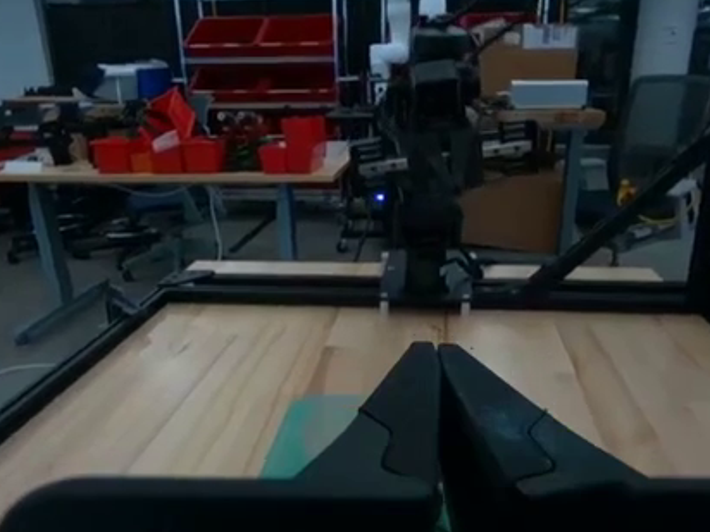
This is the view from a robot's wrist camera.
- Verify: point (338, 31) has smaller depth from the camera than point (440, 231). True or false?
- false
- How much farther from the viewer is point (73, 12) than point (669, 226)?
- I'd say 2.46m.
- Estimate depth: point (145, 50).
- It's 5.13m away.
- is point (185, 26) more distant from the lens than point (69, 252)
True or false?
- true
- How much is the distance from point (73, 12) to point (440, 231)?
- ~5.54m
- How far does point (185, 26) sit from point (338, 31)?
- That's roughly 1.42m.
